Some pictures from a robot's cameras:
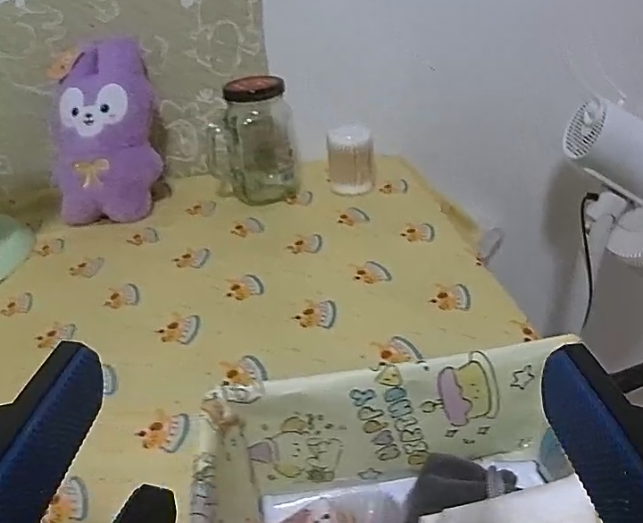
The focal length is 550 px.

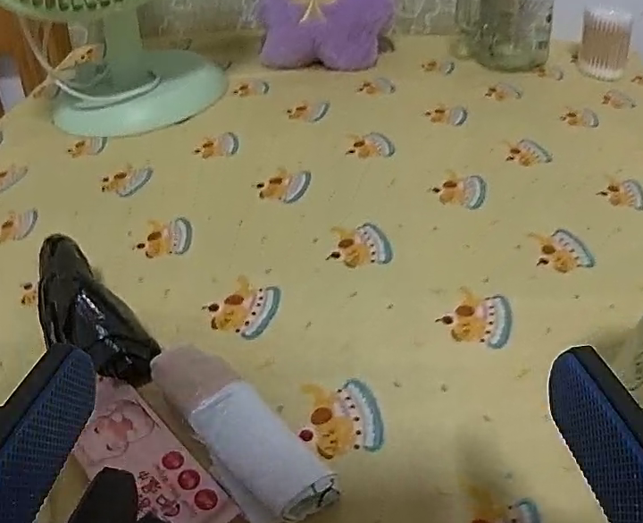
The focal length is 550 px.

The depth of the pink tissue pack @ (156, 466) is 0.20 m.
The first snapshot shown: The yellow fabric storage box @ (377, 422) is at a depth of 0.27 m.
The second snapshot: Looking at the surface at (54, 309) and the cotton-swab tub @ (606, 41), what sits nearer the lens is the surface at (54, 309).
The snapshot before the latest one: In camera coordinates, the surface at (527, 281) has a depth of 0.95 m.
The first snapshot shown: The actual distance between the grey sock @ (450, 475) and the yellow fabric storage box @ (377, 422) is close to 0.05 m.
